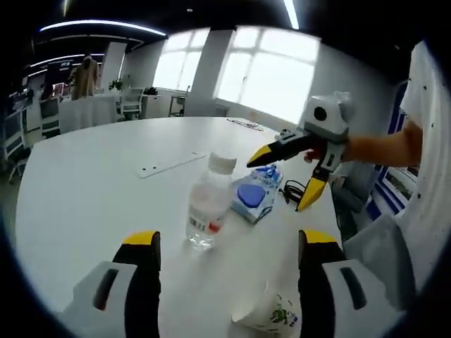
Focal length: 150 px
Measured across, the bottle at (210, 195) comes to 5.5cm.
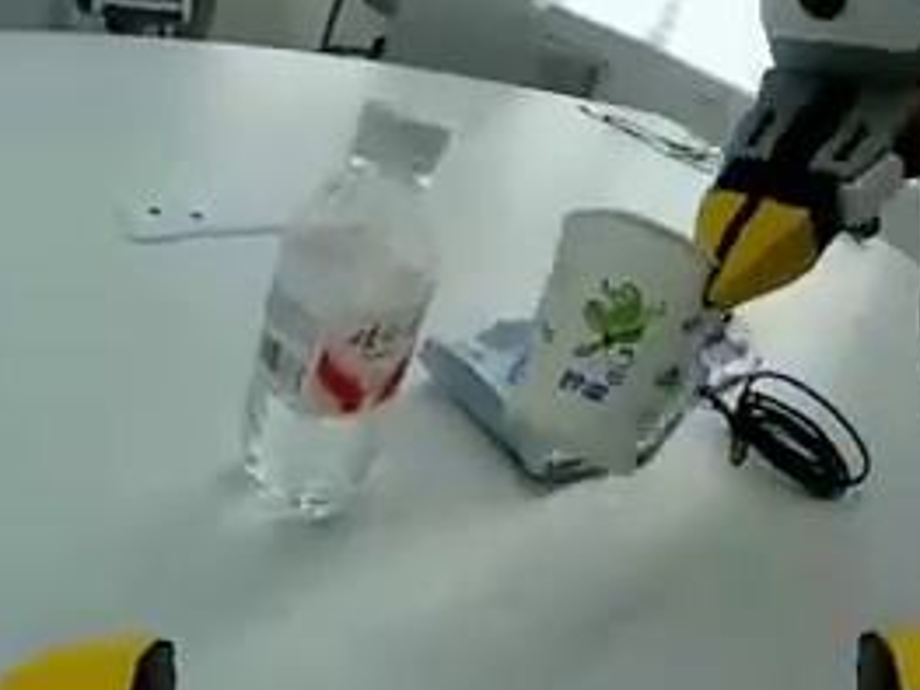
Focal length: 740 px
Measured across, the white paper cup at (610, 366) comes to 6.1cm.
